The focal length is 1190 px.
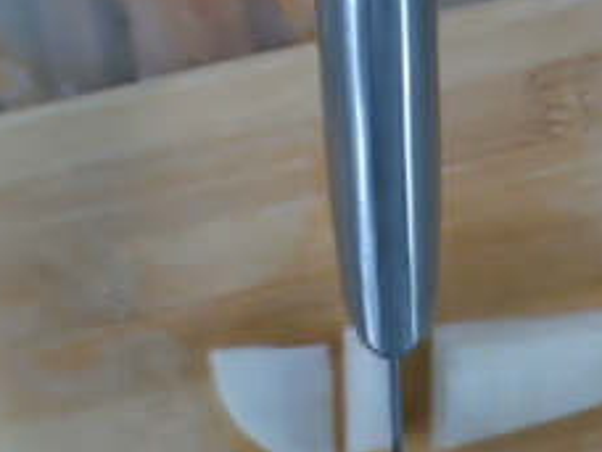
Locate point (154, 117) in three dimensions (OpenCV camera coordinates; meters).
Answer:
(-0.038, -0.028, 0.311)

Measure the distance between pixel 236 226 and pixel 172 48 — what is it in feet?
0.171

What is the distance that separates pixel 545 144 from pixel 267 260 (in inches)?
3.09

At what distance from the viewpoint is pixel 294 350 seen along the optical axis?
31.2 cm

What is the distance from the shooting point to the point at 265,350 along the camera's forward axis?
313mm

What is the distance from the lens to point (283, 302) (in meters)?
0.315

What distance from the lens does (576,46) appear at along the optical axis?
11.85 inches

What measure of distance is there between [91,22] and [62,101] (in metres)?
0.026

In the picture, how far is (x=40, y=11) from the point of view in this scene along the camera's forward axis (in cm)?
32.6

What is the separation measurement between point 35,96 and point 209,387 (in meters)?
0.091

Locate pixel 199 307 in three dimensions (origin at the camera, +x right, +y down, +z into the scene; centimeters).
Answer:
(-2.6, 2.1, 31.6)

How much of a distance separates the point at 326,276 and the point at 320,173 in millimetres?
27

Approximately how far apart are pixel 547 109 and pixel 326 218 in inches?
2.53

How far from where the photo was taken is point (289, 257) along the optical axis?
31.3 centimetres

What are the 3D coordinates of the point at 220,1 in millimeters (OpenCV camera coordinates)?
(-22, -60, 322)

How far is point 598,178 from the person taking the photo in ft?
0.999

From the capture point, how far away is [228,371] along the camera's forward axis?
1.017 feet

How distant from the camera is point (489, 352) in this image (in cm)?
28.8
